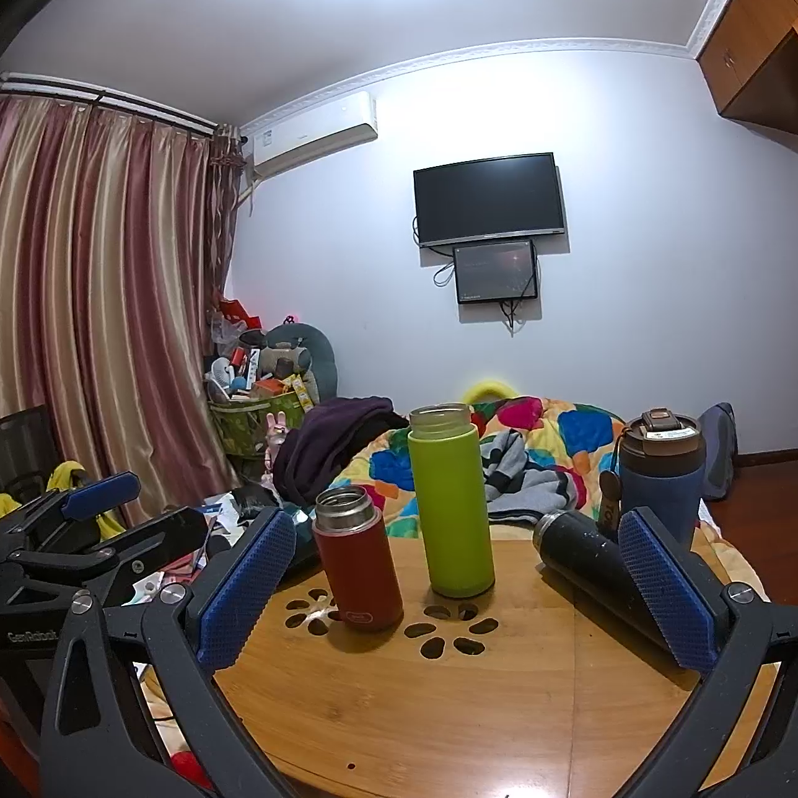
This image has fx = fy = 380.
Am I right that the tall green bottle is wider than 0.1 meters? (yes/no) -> no
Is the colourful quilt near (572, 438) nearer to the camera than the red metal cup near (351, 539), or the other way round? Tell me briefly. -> The nearer one is the red metal cup.
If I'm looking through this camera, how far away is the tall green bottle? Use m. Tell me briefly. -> I'd say 0.314 meters.
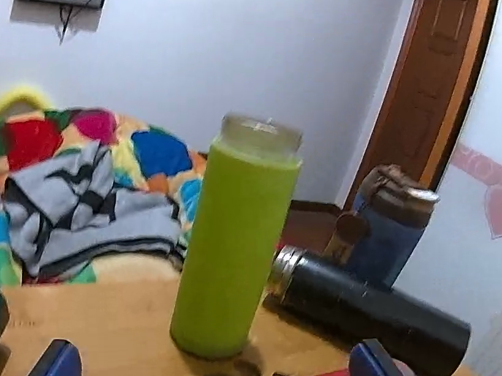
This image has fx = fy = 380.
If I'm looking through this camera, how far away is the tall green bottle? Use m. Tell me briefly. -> I'd say 0.226 meters.
